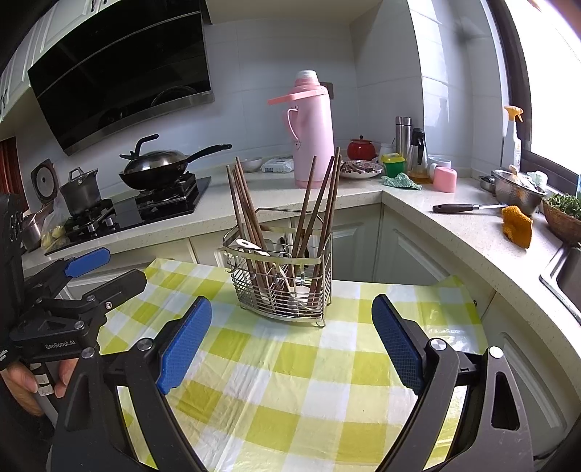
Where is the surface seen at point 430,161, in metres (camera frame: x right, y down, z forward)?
(0.475, -0.267, 0.627)

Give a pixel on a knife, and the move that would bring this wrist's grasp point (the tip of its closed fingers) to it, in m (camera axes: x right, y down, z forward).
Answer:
(465,208), offset (0.432, -0.115, 0.304)

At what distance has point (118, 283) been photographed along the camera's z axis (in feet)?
0.400

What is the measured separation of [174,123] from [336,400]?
1.208m

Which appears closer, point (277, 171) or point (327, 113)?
point (327, 113)

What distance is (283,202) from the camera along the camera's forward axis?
0.598 meters

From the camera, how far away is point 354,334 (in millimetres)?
330

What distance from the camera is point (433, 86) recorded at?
55.7 cm

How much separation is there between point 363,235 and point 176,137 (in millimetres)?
978

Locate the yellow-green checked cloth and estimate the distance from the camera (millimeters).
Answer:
(291, 381), 269 millimeters

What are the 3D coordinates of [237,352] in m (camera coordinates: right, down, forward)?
(-0.087, 0.180, 0.319)

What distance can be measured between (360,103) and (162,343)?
1.276 m

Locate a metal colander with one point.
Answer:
[519, 191]

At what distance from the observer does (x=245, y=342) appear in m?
0.334

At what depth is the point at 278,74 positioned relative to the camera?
2.901 feet

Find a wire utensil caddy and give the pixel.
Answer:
(281, 280)

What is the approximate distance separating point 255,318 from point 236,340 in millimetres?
56

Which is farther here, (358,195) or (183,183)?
(183,183)

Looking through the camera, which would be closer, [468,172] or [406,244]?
[406,244]

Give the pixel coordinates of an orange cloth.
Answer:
(516, 225)

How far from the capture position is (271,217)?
1.923 feet

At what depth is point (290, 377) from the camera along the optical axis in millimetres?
276
